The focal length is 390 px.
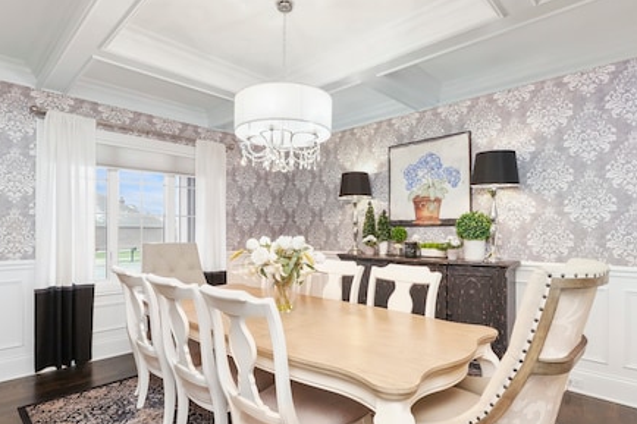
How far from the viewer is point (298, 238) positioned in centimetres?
232

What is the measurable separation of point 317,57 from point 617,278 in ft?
9.25

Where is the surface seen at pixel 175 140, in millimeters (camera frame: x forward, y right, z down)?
(4307, -1581, -783)

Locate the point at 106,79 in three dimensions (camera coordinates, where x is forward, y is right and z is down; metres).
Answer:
(3.66, -1.97, -1.22)

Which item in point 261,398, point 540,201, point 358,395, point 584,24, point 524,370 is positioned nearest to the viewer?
point 524,370

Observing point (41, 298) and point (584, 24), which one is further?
point (41, 298)

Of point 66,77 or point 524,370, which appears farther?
point 66,77

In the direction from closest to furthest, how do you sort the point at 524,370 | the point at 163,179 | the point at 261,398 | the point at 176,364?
the point at 524,370
the point at 261,398
the point at 176,364
the point at 163,179

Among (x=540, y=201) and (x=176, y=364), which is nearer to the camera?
(x=176, y=364)

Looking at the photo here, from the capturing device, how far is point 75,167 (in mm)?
3555

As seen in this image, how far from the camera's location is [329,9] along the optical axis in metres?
2.62

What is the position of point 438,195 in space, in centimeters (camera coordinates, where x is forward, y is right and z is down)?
(375, 115, -15)

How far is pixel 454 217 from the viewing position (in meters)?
3.61

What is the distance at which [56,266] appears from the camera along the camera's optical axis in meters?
3.40

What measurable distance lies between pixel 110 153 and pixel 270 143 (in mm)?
2214

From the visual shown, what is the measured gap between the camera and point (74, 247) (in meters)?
3.50

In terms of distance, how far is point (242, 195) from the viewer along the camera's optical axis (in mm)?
4883

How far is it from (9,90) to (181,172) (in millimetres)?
1615

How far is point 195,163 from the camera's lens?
14.5 ft

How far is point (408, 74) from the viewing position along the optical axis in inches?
133

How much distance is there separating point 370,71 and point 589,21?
143 centimetres

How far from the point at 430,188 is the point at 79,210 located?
3319 millimetres

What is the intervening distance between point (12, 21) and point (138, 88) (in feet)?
3.96
